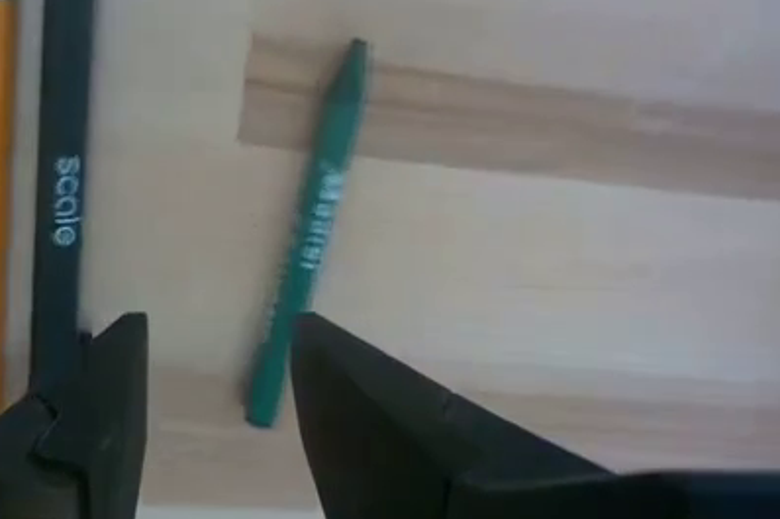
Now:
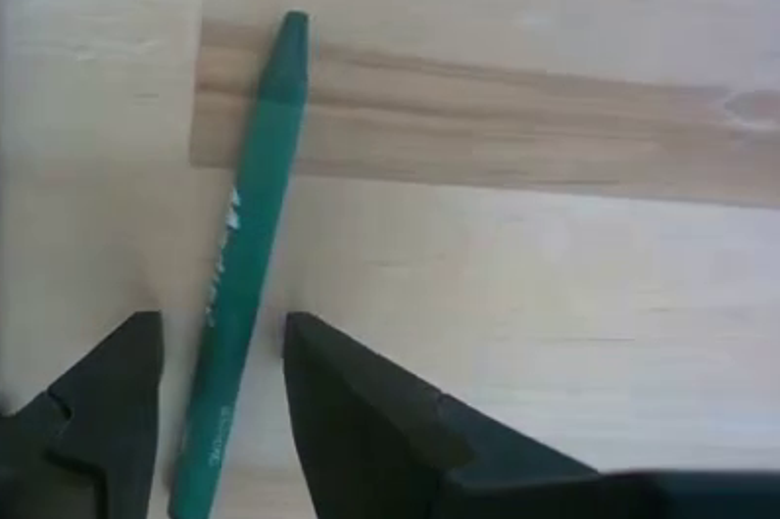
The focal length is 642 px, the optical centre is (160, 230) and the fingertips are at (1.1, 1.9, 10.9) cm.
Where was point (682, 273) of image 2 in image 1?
[607, 236]
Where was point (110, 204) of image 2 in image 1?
[182, 170]
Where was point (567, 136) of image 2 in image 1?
[521, 131]
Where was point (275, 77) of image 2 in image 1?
[342, 86]
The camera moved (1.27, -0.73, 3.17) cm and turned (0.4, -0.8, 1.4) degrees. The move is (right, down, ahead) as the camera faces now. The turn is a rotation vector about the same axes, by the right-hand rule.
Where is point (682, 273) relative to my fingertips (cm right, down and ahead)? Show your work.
Same point in image 1: (607, 236)
Lens distortion: small
Corrected for the turn = (607, 236) rotated by (-0.4, 0.8, -1.4) degrees = (621, 229)
Shift in x = 621 − 682 = -61 px
Pixels from centre = 621 − 160 = 461 px
Depth = (focal length × move right − pixels from centre × move ahead) ÷ shift = (642 × 1.27 − 461 × 3.17) ÷ (-61) = (815.34 − 1461.37) ÷ (-61) = -646.03 ÷ (-61) = 10.6 cm
Right of the camera ≈ 8.8 cm
Down from the camera ≈ 0.7 cm
Offset = (right, down, depth) − fingertips = (8.8, 0.7, 10.6) − (1.1, 1.9, 10.9) = (7.7, -1.2, -0.3) cm
Is that point where the fingertips would close? no
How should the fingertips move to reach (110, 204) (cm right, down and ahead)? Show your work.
Same point in image 1: (182, 170)
Lens distortion: small
Corrected for the turn = (182, 170) rotated by (-0.4, 0.8, -1.4) degrees = (190, 174)
Shift in x = 190 − 110 = 80 px
Pixels from centre = 190 − 160 = 30 px
Depth = (focal length × move right − pixels from centre × move ahead) ÷ shift = (642 × 1.27 − 30 × 3.17) ÷ 80 = (815.34 − 95.1) ÷ 80 = 720.24 ÷ 80 = 9.0 cm
Right of the camera = (x − centre x) × depth ÷ focal length = (110 − 160) × 9.0 ÷ 642 = -0.7 cm
Down from the camera = (y − centre y) × depth ÷ focal length = (204 − 230) × 9.0 ÷ 642 = -0.4 cm
Offset = (right, down, depth) − fingertips = (-0.7, -0.4, 9.0) − (1.1, 1.9, 10.9) = (-1.8, -2.3, -1.9) cm
Is that point where the fingertips would close? no
